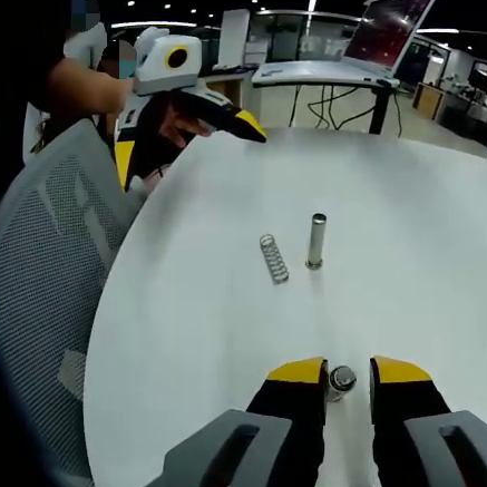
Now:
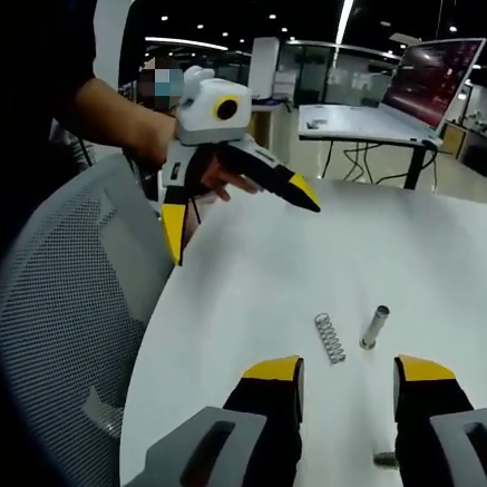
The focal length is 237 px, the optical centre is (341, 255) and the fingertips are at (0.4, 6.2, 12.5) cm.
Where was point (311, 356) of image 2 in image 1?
[256, 279]
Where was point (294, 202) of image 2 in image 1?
[241, 135]
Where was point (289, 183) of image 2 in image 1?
[236, 117]
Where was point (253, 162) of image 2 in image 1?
[204, 104]
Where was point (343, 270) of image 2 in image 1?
[295, 200]
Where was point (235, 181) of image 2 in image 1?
[190, 126]
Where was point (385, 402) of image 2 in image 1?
[332, 327]
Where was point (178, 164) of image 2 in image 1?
[133, 111]
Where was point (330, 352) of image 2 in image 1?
[274, 273]
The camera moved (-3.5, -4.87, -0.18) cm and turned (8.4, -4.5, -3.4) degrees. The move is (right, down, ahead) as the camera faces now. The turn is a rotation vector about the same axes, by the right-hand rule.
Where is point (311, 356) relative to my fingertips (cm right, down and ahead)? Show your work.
Same point in image 1: (256, 279)
Lens distortion: too large to triangulate
Depth by eye ≈ 21.1 cm
Right of the camera ≈ -2.9 cm
Down from the camera ≈ 9.6 cm
Offset = (right, down, depth) - fingertips = (-2.9, 9.6, 21.1) - (0.4, 6.2, 12.5) = (-3.3, 3.4, 8.6) cm
Would the fingertips close on that exact spot? no
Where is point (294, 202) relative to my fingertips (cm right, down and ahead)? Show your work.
Same point in image 1: (241, 135)
Lens distortion: too large to triangulate
Depth by eye ≈ 24.3 cm
Right of the camera ≈ -4.9 cm
Down from the camera ≈ -5.7 cm
Offset = (right, down, depth) - fingertips = (-4.9, -5.7, 24.3) - (0.4, 6.2, 12.5) = (-5.3, -11.9, 11.8) cm
Would the fingertips close on that exact spot? no
